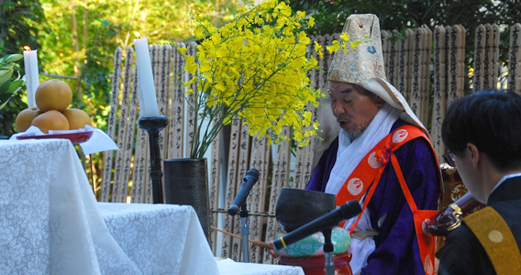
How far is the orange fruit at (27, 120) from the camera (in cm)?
614.7
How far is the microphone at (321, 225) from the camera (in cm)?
584.7
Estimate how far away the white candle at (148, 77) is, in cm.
619.1
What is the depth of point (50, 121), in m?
6.031
